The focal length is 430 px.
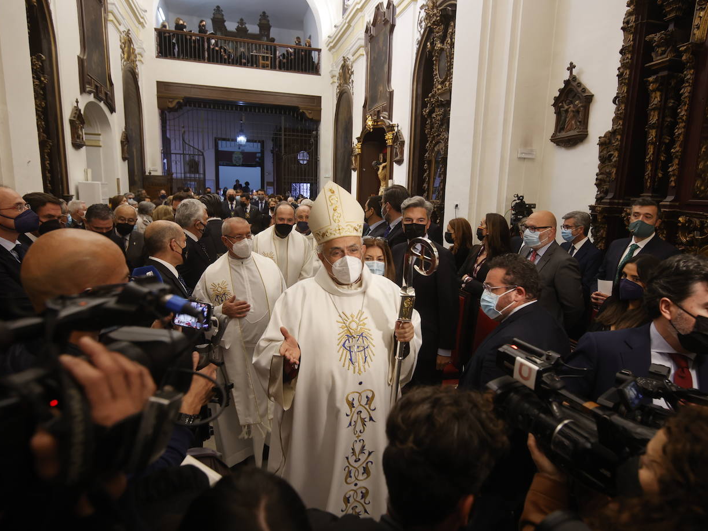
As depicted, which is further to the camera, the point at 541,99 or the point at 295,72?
the point at 295,72

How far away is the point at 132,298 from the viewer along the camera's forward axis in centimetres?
72

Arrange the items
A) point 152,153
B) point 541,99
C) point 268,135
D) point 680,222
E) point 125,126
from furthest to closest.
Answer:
point 268,135
point 152,153
point 125,126
point 541,99
point 680,222

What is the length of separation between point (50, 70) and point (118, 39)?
18.8ft

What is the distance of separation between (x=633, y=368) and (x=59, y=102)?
860 centimetres

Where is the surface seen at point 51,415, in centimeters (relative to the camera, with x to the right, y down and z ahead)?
(-39, 19, 56)

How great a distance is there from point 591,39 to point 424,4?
4.31 meters

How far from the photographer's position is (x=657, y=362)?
1638 millimetres

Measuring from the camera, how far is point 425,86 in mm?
8433

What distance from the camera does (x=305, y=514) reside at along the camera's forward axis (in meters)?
0.80

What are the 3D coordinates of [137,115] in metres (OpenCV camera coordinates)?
(-6.84, -4.73, 13.68)

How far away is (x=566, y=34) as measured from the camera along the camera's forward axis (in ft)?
16.9

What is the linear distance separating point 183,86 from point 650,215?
52.4 feet

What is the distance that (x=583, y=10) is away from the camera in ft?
16.0

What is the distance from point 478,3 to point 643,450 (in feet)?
20.4

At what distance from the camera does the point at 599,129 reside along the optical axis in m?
4.64

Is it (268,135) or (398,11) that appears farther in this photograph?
(268,135)

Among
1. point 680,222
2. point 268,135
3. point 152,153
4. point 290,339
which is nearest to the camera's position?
point 290,339

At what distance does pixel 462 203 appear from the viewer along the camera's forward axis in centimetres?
620

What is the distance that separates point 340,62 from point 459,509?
53.2ft

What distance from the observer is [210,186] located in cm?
2219

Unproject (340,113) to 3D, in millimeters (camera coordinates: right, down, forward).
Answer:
(-481, -5354, 15050)

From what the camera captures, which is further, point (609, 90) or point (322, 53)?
point (322, 53)
